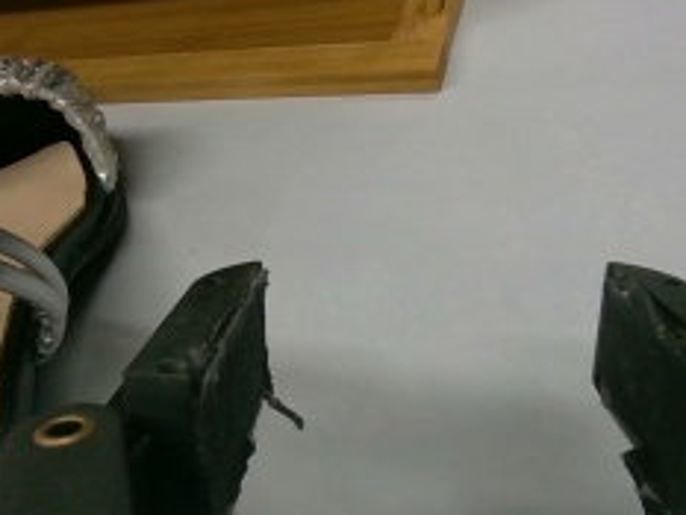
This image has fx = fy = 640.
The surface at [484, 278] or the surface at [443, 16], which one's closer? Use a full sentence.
In this photo, of the surface at [443, 16] and the surface at [484, 278], the one closer to the camera is the surface at [484, 278].
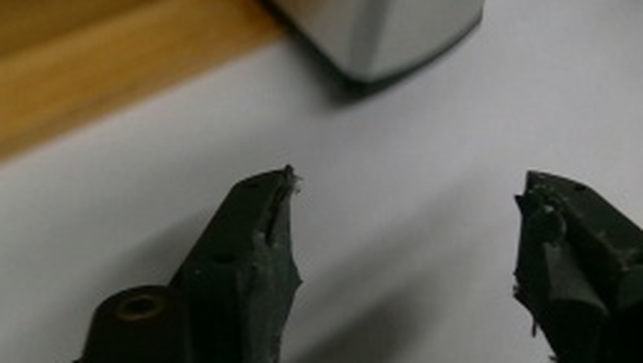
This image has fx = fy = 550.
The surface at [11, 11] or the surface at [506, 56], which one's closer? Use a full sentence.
In this photo, of the surface at [506, 56] and the surface at [11, 11], the one closer to the camera is the surface at [11, 11].
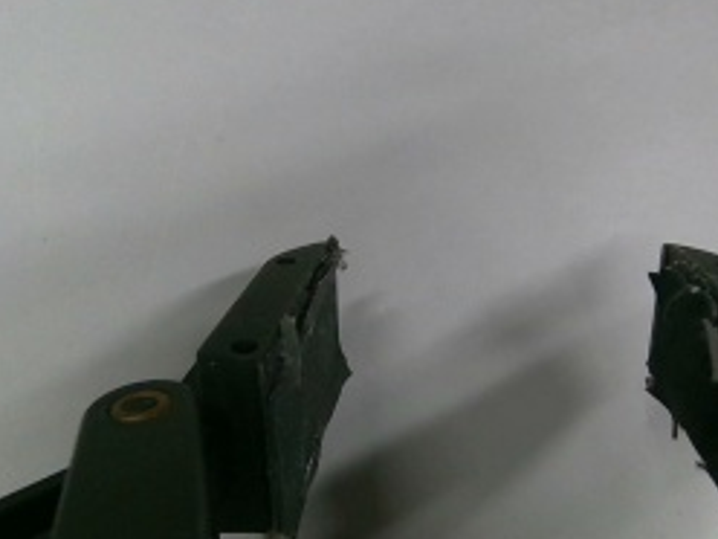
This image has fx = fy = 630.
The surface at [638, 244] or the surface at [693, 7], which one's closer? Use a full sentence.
In this photo, of the surface at [693, 7] and the surface at [638, 244], the one closer to the camera is the surface at [638, 244].
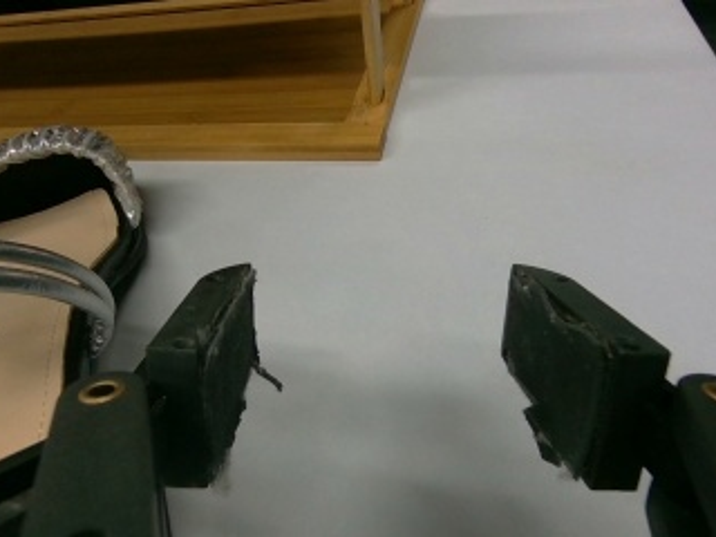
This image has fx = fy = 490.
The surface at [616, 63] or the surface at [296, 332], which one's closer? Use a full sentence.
In this photo, of the surface at [296, 332] and the surface at [616, 63], the one closer to the camera is the surface at [296, 332].
